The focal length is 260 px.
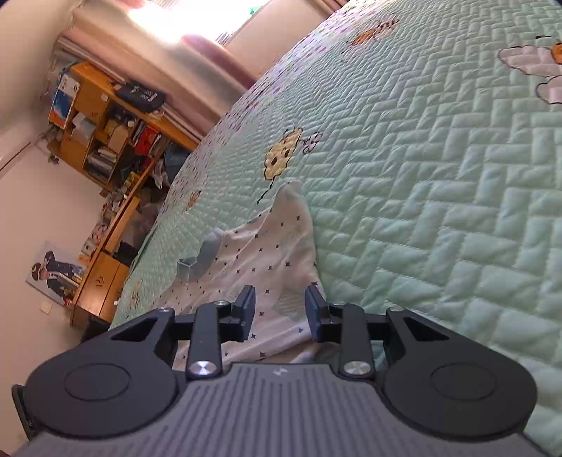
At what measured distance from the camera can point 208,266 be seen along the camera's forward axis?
0.30m

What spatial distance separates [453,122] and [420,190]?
6.0cm

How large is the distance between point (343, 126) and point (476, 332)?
0.748 ft

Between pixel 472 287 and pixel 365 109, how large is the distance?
20.6 cm

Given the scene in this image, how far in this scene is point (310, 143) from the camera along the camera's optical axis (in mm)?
288

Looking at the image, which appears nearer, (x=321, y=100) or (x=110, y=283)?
(x=321, y=100)

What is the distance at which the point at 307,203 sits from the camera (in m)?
0.22

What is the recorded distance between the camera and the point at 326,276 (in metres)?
0.16

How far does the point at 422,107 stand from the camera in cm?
17.0

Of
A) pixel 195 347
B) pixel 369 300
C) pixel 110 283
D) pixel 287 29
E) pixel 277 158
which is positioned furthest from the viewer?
pixel 287 29

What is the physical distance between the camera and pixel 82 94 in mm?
1531

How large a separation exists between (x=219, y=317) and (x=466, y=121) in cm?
18.1

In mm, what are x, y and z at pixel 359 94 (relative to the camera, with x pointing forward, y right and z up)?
(263, 89, 154)

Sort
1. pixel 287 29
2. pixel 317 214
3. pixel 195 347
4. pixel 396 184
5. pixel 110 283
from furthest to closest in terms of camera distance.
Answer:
pixel 287 29
pixel 110 283
pixel 317 214
pixel 396 184
pixel 195 347

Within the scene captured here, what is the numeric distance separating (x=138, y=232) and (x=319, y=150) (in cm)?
228.5

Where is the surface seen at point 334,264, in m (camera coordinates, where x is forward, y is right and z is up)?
(0.162, 0.033, -0.022)

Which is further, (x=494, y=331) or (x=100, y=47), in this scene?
(x=100, y=47)

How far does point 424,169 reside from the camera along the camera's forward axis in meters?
0.14

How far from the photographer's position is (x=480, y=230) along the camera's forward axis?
0.10 metres

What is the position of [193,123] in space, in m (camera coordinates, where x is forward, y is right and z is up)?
(2.076, -0.774, 0.918)

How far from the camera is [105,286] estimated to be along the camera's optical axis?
4.337 ft

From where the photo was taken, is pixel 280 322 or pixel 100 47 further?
pixel 100 47

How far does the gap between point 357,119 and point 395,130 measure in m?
0.07
